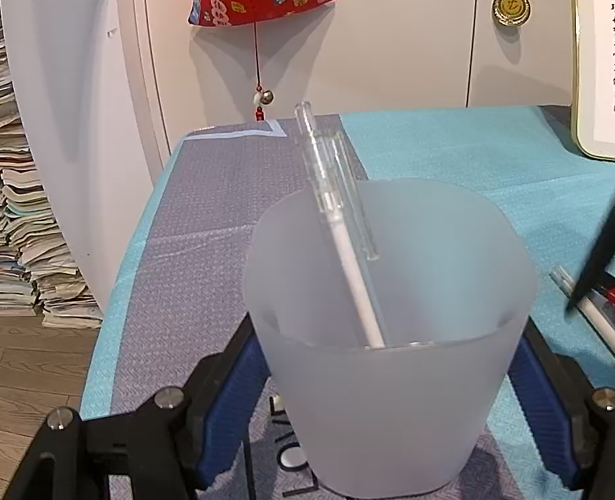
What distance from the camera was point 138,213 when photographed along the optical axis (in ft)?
2.182

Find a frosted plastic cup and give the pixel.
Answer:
(391,344)

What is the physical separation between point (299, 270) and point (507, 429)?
0.364ft

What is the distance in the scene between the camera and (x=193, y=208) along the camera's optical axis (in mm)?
297

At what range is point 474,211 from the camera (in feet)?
0.379

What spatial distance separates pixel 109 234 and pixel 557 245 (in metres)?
0.701

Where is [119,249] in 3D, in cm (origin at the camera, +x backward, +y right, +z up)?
(-71.0, -35.8, -0.6)

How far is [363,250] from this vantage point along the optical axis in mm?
122

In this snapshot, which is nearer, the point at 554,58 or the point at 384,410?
the point at 384,410

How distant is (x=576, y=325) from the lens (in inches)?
7.01

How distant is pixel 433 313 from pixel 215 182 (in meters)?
0.234

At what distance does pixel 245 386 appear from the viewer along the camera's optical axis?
10.1 cm

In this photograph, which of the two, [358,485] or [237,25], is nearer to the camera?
[358,485]

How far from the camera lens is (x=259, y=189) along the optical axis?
311mm

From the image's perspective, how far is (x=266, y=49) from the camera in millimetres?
563

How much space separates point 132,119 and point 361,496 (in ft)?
1.933

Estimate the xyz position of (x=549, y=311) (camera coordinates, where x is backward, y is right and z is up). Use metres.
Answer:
(-0.188, 0.127, -0.036)

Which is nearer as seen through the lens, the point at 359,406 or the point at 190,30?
the point at 359,406
